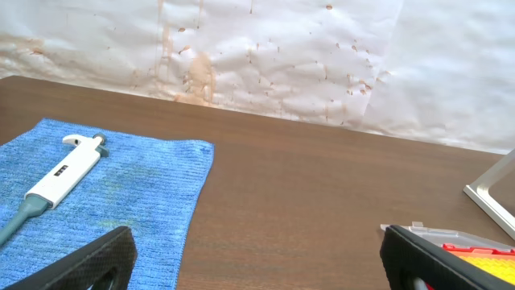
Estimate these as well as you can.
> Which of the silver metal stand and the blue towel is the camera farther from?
The silver metal stand.
